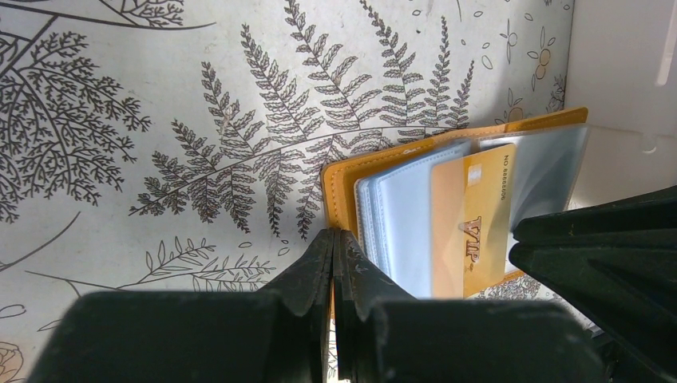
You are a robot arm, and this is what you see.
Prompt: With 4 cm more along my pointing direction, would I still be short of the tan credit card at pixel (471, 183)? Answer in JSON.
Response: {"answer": false}

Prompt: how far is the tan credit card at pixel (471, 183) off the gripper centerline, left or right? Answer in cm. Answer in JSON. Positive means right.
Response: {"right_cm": 6.6}

